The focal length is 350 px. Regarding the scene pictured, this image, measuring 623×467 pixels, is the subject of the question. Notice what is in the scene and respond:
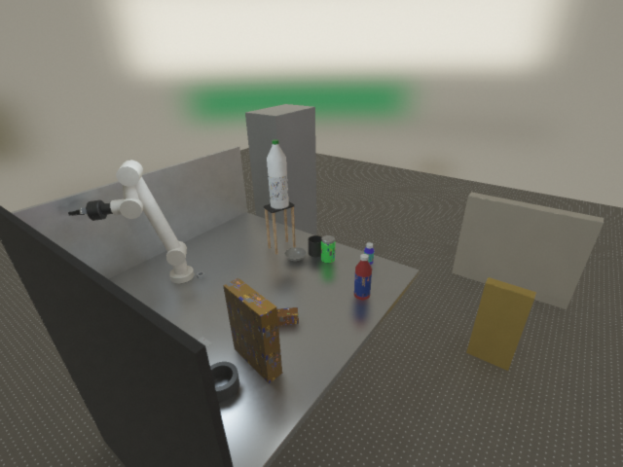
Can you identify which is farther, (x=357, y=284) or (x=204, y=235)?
(x=204, y=235)

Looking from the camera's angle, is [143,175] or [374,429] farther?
[374,429]

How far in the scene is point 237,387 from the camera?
1.033 meters

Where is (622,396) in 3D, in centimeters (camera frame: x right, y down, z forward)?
(177.4, 93.0, 196.9)

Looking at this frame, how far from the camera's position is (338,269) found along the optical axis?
1.598m

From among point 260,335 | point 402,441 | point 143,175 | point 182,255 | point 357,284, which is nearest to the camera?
point 260,335

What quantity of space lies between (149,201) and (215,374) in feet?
2.325

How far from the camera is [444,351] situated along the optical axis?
2.280 m

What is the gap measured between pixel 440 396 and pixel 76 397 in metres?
2.130

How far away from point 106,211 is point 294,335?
852mm

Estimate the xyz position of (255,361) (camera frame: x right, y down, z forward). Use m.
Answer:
(-0.174, 0.399, 1.076)

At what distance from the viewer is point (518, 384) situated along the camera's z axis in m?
2.049

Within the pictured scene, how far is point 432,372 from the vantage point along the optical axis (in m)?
2.140

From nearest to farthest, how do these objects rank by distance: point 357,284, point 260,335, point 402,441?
point 260,335, point 357,284, point 402,441

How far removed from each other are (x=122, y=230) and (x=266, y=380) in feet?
3.228

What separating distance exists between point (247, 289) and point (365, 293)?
1.781ft

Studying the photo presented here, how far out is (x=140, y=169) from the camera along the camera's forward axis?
4.315ft

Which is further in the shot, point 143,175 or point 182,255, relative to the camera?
point 143,175

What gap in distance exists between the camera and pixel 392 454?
67.47 inches

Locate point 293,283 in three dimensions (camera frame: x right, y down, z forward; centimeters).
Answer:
(-7.9, 21.9, 150.6)

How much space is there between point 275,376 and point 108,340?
1.586 feet

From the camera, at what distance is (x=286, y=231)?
1793 mm

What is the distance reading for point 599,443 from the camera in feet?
5.721
